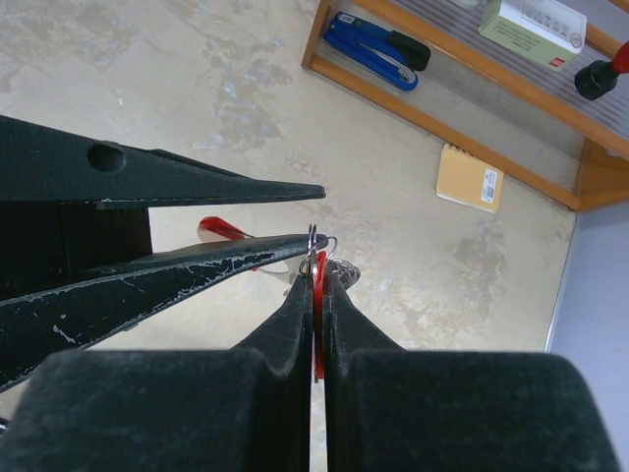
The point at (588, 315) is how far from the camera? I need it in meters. Close to 0.579 m.
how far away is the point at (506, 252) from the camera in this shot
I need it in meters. The camera is 0.582 m from the point at (506, 252).
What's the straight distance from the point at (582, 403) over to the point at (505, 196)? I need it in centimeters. Close to 63.0 cm.
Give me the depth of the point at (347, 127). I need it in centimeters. 55.6 cm or so.
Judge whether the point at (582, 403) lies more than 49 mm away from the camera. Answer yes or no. no
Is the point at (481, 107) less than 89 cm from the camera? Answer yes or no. yes
